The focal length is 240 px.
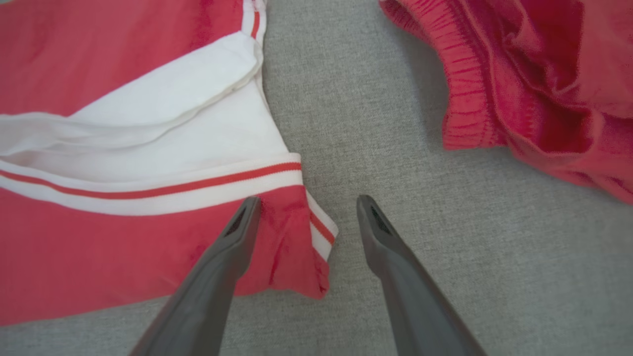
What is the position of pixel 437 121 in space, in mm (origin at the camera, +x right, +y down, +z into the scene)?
(63, -39, 126)

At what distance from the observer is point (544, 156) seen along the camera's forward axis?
3.27 inches

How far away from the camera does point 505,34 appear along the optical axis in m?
0.088

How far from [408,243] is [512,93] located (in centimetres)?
7.3

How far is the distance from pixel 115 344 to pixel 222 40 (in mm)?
172

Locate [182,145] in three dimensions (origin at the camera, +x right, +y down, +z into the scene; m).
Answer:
(-0.073, -0.028, 0.131)

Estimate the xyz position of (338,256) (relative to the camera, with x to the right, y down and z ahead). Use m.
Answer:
(0.010, 0.028, 0.116)

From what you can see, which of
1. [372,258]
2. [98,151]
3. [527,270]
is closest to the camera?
[372,258]

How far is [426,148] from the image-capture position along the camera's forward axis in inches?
4.86

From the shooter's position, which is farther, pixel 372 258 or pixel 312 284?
pixel 312 284

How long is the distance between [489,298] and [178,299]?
0.418ft

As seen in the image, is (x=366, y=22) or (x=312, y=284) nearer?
(x=312, y=284)

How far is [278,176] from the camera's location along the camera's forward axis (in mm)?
124

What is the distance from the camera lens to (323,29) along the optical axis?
143 millimetres

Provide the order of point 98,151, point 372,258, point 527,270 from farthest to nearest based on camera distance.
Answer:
point 98,151 → point 527,270 → point 372,258

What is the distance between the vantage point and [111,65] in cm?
14.2

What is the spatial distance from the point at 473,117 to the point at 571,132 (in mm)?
32

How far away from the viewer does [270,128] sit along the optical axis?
0.131 metres

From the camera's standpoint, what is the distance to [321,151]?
4.98 inches

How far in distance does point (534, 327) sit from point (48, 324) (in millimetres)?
244

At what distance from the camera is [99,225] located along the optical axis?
128 mm
